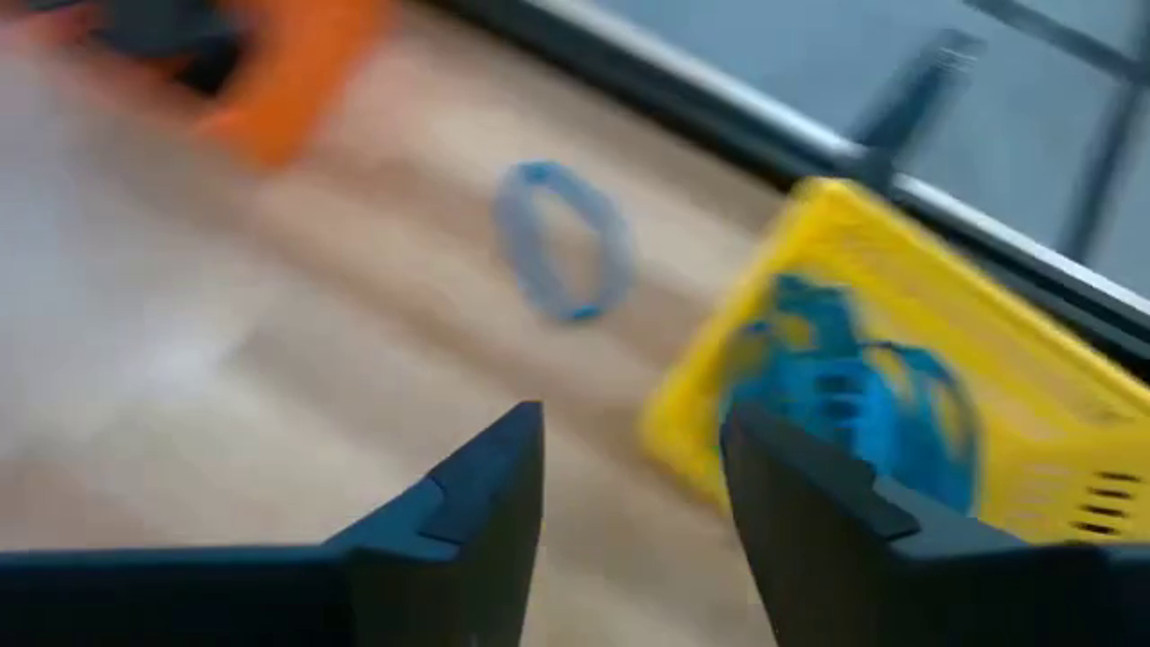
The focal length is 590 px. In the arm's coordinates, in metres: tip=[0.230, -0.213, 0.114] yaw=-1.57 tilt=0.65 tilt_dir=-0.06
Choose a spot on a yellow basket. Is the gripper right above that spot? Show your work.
Yellow basket: pixel (1064, 407)
Going straight down, the gripper lands at: (598, 459)
Error right in the picture ≈ 0.172 m
Error up in the picture ≈ 0.018 m
Picture right, in the arm's axes = (cos(yaw), sin(yaw)) = (cos(-1.57), sin(-1.57)) = (0.001, -1.000)
Picture up, in the arm's axes = (-sin(yaw), cos(yaw)) = (1.000, 0.001)
Move = error right × picture right + error up × picture up = 0.172 × (0.001, -1.000) + 0.018 × (1.000, 0.001) = (0.018, -0.172) m
Goal = tip + move = (0.230, -0.213) + (0.018, -0.172) = (0.248, -0.385) m
Length of the move = √(0.018² + (-0.172)²) = 0.173 m
Lined up (within 0.02 m)? 0.173 ≥ 0.02, so no
